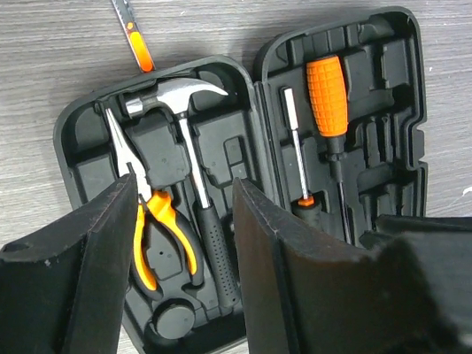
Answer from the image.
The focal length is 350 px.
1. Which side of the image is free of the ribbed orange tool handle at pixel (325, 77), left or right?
left
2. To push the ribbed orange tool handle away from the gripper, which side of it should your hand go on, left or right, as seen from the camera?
left
